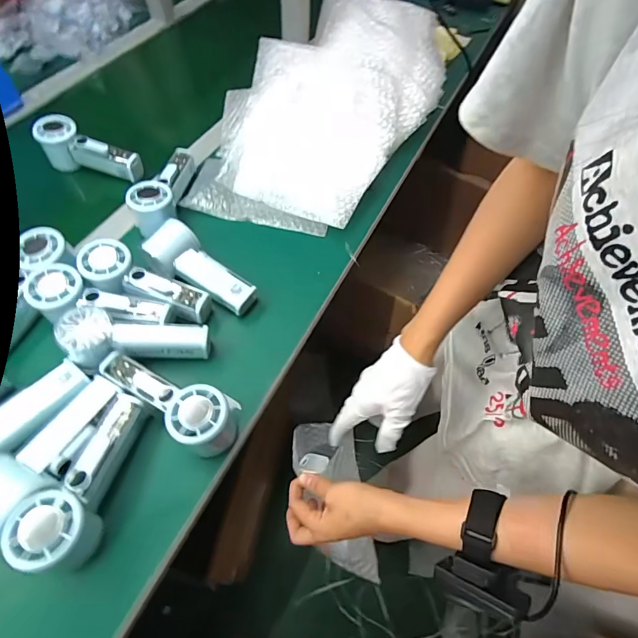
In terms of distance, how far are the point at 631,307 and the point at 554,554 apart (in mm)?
209

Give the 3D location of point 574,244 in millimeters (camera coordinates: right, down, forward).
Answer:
(148, -43, 229)

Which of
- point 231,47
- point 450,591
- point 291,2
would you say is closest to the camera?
point 450,591

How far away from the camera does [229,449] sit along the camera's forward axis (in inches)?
16.65

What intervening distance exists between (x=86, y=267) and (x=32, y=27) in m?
0.666

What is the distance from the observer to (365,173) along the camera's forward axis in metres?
0.575

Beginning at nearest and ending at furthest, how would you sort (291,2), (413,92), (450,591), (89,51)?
(450,591)
(413,92)
(89,51)
(291,2)

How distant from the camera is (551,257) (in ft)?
0.824

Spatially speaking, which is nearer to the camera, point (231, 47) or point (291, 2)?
point (231, 47)

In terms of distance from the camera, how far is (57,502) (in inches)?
13.06

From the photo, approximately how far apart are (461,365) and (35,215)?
701 mm

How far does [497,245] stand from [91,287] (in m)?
0.431

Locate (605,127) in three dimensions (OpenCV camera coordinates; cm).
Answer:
(15.2, -10.1, 21.0)

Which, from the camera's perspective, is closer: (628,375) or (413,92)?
(628,375)

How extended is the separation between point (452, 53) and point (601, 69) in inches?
29.41

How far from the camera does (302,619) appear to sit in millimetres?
920

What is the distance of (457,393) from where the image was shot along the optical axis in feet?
1.650

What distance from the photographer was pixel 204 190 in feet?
1.891

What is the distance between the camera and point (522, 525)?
0.323 metres

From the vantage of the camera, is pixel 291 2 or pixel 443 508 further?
pixel 291 2

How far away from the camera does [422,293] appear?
1233 mm

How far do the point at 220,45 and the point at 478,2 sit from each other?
2.169ft

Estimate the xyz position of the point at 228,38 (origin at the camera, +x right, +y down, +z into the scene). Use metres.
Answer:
(-0.240, -0.743, 1.049)
